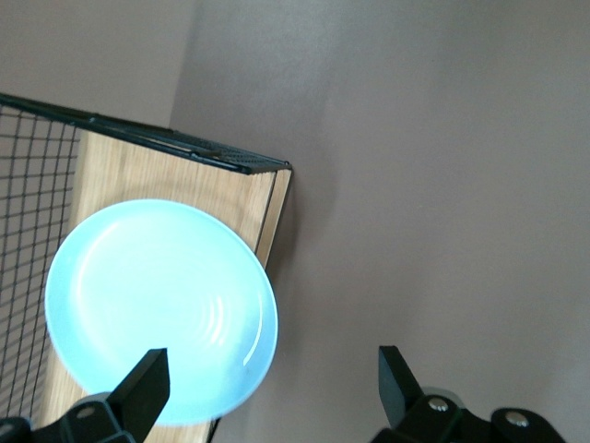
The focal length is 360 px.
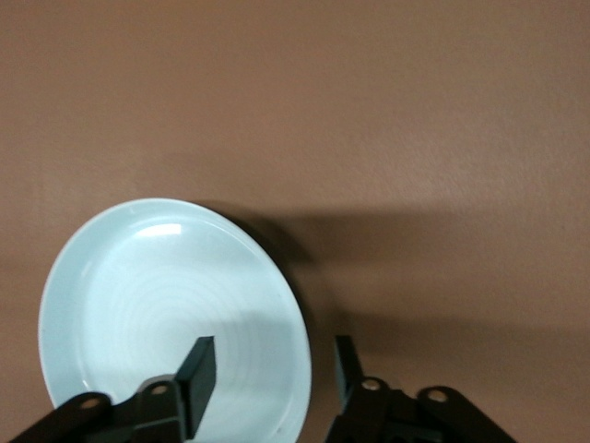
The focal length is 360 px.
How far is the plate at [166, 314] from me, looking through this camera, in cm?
The depth is 23.4 cm.
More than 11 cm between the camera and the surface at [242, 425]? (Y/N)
Y
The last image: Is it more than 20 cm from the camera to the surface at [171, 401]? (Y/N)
N
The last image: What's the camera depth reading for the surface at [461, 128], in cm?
It's roughly 18.8 cm from the lens.
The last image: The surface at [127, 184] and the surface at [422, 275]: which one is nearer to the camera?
The surface at [422, 275] is closer to the camera.
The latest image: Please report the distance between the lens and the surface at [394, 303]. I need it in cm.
Roughly 20.0 cm.
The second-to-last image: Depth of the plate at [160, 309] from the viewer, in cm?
It's 28.3 cm away.
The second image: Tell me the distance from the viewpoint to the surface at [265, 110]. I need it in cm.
The camera is 21.5 cm from the surface at [265, 110].
